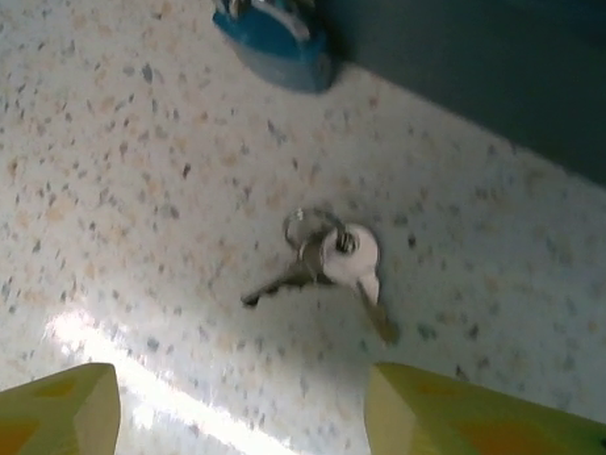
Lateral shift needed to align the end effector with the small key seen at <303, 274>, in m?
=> 0.016 metres right
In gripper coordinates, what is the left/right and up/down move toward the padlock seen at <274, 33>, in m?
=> 0.007 metres right, then 0.056 metres up
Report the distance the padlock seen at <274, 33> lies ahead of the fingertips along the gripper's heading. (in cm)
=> roughly 3.8 centimetres
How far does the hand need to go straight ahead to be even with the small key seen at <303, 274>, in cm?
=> roughly 3.8 centimetres
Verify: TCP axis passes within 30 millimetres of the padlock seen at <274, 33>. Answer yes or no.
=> no
